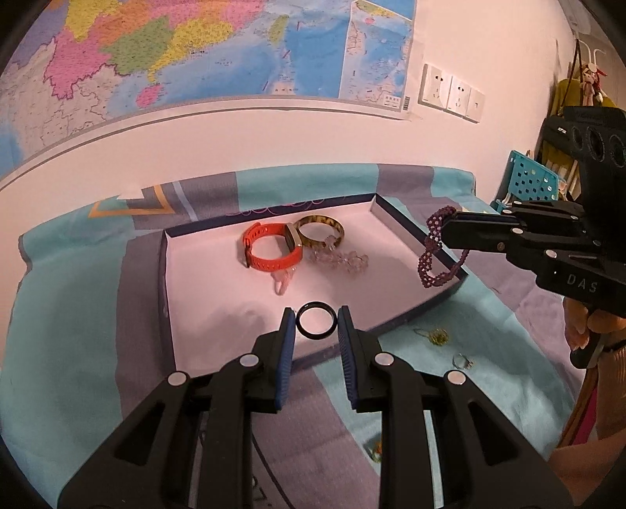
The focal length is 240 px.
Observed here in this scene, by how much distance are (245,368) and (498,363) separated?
0.253 m

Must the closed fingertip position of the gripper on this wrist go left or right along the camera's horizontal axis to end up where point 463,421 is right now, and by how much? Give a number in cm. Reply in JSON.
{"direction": "right", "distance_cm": 4.2}

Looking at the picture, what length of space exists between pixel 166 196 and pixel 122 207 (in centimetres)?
7.4

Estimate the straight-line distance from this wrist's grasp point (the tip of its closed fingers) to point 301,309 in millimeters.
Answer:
8

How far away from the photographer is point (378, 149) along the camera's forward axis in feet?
1.347

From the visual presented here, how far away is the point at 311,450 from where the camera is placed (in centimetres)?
12.5

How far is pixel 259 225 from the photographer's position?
277 mm

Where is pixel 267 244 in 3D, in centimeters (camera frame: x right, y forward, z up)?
(-5.6, 27.7, 1.0)

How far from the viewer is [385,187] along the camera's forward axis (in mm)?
447

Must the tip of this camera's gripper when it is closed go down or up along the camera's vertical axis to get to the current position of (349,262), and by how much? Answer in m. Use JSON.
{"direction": "up", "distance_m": 0.024}

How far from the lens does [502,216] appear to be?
11.8 cm

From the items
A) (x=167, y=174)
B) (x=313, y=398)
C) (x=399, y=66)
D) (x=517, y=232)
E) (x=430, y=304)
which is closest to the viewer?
(x=517, y=232)

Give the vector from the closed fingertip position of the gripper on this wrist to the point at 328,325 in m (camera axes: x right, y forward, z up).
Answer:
(0.008, 0.002, -0.006)

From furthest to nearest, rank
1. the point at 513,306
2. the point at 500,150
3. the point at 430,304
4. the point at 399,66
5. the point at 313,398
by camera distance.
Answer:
the point at 500,150 → the point at 399,66 → the point at 513,306 → the point at 430,304 → the point at 313,398

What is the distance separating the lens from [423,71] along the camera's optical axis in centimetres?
32.6

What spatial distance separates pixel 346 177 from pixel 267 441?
0.388 meters

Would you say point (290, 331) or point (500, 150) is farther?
point (500, 150)

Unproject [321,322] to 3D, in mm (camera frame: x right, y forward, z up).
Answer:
(4, 134, -40)

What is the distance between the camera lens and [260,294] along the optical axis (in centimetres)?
22.3

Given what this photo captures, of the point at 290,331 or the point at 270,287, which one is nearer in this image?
the point at 290,331

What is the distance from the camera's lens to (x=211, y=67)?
21.9 centimetres

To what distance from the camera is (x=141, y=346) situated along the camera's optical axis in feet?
0.520

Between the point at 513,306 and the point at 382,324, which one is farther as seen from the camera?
the point at 513,306

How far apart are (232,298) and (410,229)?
23.6 cm

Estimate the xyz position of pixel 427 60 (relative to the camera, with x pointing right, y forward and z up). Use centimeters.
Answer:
(21.6, 31.1, 36.9)

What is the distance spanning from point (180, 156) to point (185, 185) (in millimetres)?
43

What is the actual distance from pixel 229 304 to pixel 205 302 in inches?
0.92
